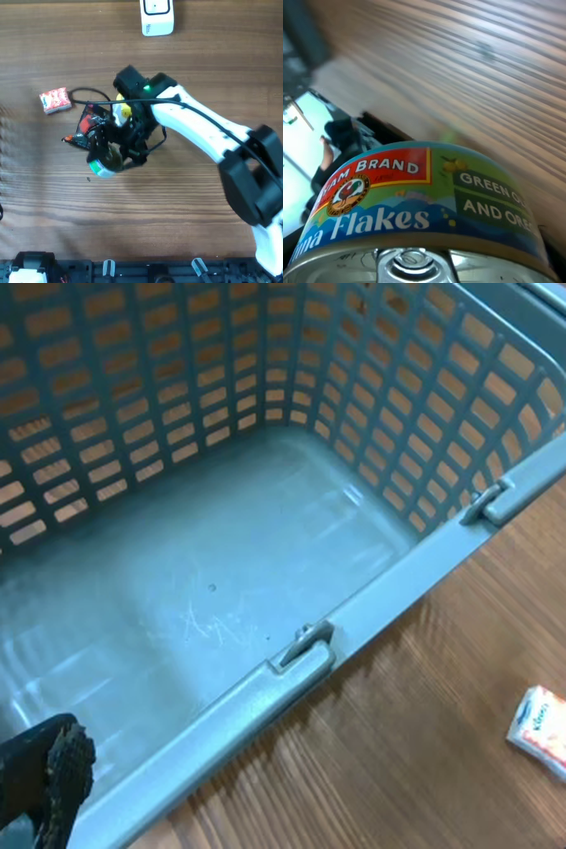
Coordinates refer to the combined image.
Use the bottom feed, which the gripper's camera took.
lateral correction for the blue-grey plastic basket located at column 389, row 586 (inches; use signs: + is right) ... +0.5
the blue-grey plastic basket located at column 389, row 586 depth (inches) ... 8.0
